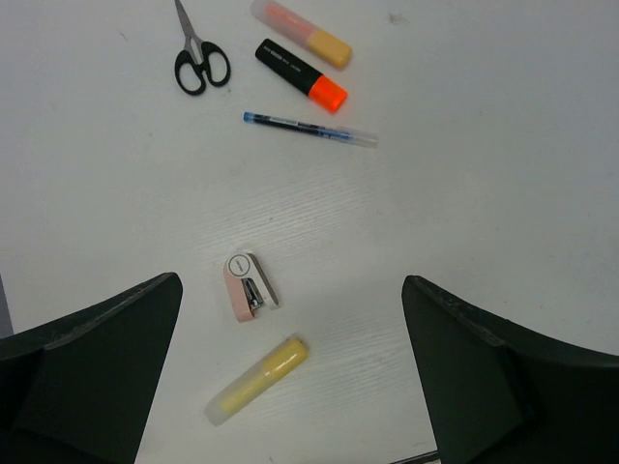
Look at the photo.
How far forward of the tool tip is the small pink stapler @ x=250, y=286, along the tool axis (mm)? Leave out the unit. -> 115
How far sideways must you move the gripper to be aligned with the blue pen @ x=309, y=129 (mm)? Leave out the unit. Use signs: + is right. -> 8
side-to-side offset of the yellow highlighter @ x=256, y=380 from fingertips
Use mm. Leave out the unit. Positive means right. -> -43
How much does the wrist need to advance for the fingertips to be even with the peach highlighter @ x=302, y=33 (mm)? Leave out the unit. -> 329
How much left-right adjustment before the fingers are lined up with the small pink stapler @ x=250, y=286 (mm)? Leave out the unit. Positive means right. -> -49
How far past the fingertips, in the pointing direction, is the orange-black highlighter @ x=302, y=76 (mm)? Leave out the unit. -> 289
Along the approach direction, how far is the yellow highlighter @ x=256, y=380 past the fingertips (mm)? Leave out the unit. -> 44
